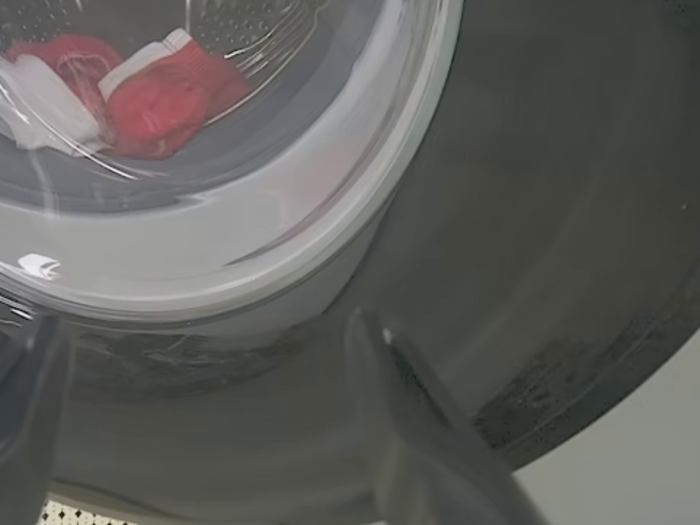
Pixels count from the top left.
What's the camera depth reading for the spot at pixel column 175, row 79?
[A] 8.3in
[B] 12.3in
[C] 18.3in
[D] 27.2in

C

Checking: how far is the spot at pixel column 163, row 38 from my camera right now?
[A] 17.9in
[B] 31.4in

A

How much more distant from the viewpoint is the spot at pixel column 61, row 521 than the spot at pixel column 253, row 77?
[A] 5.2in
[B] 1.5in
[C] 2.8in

C

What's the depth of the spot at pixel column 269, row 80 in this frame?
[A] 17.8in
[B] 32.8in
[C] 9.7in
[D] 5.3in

A

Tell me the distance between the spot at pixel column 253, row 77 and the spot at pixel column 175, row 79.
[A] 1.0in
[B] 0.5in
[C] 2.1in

C

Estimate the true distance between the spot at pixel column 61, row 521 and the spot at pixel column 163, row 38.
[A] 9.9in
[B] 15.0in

B

